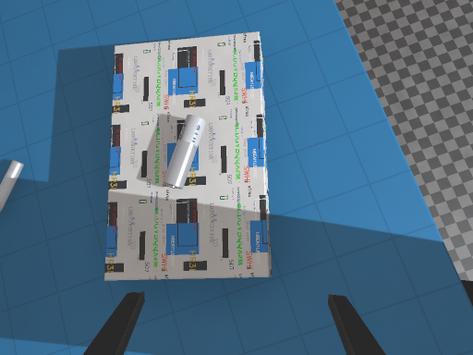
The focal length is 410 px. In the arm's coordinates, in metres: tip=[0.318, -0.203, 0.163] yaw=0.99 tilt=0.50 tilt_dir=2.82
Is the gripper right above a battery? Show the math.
Battery: pixel (184, 152)
Going straight down, the gripper lands at: (264, 281)
Offset right in the picture ≈ -0.051 m
Offset up in the picture ≈ 0.085 m
Picture right, in the arm's axes = (cos(yaw), sin(yaw)) = (cos(0.99), sin(0.99)) = (0.549, 0.836)
Picture up, in the arm's axes = (-sin(yaw), cos(yaw)) = (-0.836, 0.549)
Move = offset right * picture right + offset up * picture up = -0.051 * (0.549, 0.836) + 0.085 * (-0.836, 0.549) = (-0.099, 0.004) m
New position = tip + move = (0.318, -0.203) + (-0.099, 0.004) = (0.219, -0.199) m
Length of the move = sqrt((-0.099)^2 + 0.004^2) = 0.099 m
Lined up (within 0.02 m)? 0.099 >= 0.02, so no
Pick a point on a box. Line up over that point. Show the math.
Box: pixel (219, 173)
Going straight down, the gripper lands at: (264, 281)
Offset right in the picture ≈ -0.029 m
Offset up in the picture ≈ 0.073 m
Picture right, in the arm's axes = (cos(yaw), sin(yaw)) = (cos(0.99), sin(0.99)) = (0.549, 0.836)
Picture up, in the arm's axes = (-sin(yaw), cos(yaw)) = (-0.836, 0.549)
Move = offset right * picture right + offset up * picture up = -0.029 * (0.549, 0.836) + 0.073 * (-0.836, 0.549) = (-0.077, 0.016) m
New position = tip + move = (0.318, -0.203) + (-0.077, 0.016) = (0.241, -0.187) m
Length of the move = sqrt((-0.077)^2 + 0.016^2) = 0.079 m
Lined up already (within 0.02 m)? 0.079 >= 0.02, so no
